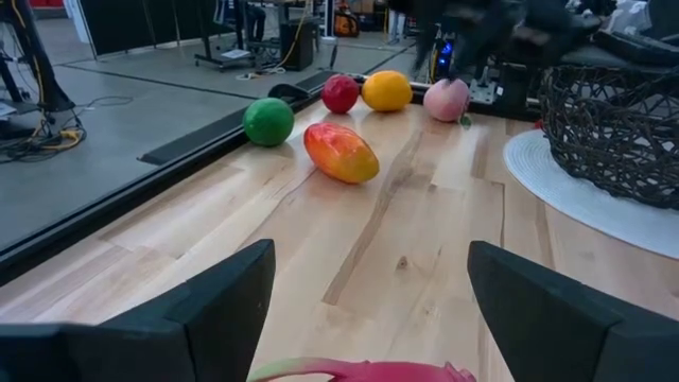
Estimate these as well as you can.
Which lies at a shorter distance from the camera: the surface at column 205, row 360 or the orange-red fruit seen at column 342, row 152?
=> surface at column 205, row 360
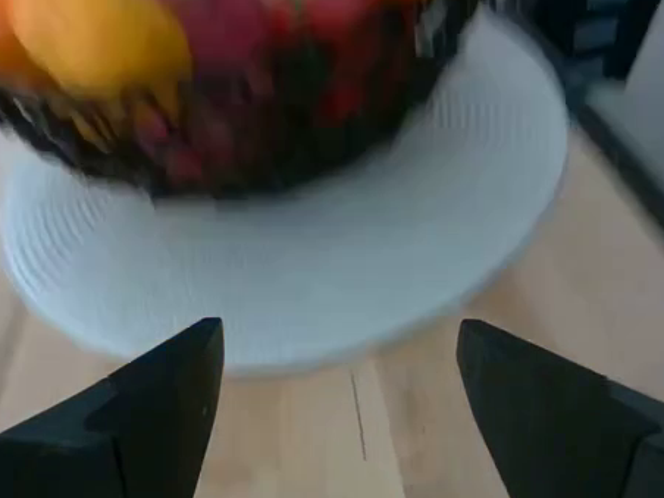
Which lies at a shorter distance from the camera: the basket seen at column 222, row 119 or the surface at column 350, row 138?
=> basket seen at column 222, row 119
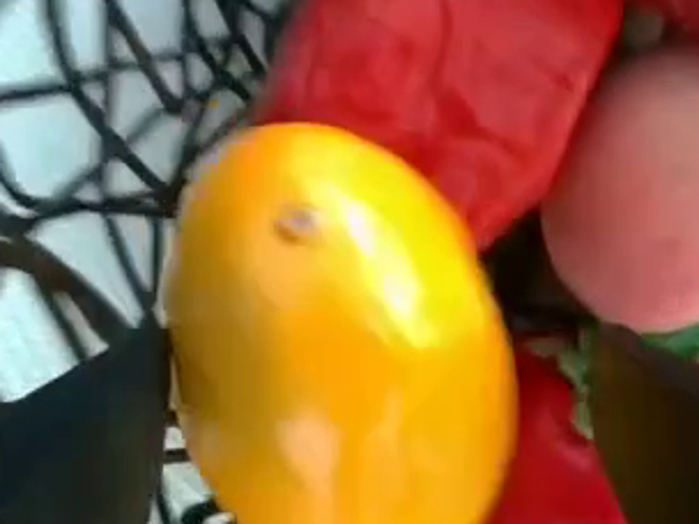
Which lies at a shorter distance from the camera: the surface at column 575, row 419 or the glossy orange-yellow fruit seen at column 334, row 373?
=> glossy orange-yellow fruit seen at column 334, row 373
